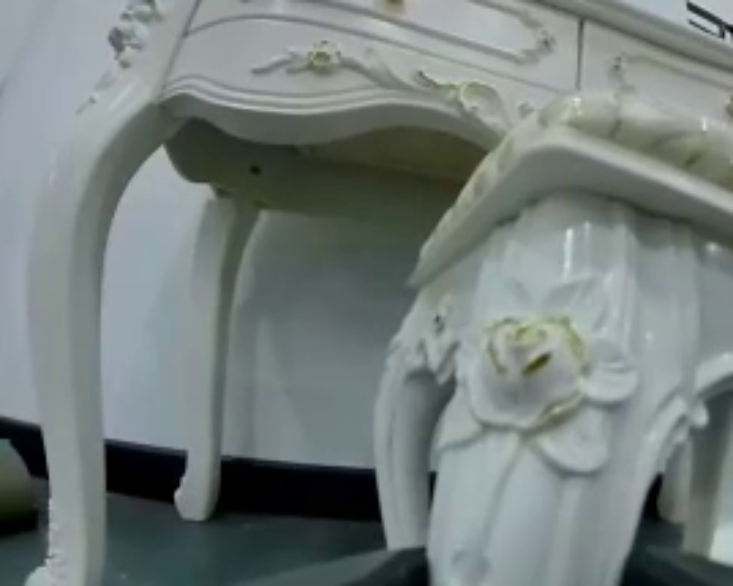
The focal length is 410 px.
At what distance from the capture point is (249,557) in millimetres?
556

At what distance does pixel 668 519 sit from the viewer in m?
0.61

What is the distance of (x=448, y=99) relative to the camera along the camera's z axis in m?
0.37

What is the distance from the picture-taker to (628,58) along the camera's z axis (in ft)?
1.23

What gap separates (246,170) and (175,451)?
1.665 ft

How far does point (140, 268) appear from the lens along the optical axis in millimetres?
807

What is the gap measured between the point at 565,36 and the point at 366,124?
241 millimetres

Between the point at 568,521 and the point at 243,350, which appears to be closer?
the point at 568,521

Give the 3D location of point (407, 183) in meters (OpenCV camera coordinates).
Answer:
(0.062, -0.182, 0.689)

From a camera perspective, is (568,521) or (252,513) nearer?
(568,521)

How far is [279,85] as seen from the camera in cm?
35.9

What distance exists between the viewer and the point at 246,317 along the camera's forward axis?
78.3 centimetres

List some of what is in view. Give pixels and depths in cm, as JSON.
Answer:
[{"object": "ornate white table", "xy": [366, 20], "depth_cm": 37.0}]

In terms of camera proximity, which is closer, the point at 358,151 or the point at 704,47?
the point at 704,47

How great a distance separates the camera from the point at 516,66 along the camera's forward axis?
37.7 centimetres

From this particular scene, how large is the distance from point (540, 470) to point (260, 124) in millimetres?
378

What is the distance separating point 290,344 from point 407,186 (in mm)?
347

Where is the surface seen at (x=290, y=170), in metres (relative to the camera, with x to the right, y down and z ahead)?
(-0.129, -0.199, 0.699)
